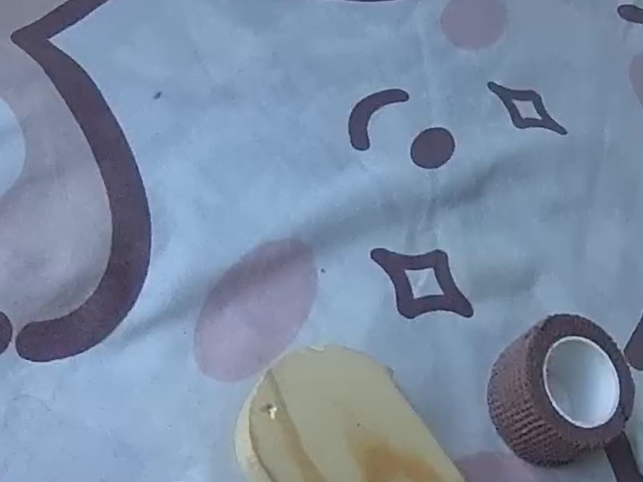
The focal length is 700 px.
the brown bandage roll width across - 4.8 cm
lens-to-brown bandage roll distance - 21.6 cm
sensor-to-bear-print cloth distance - 22.8 cm
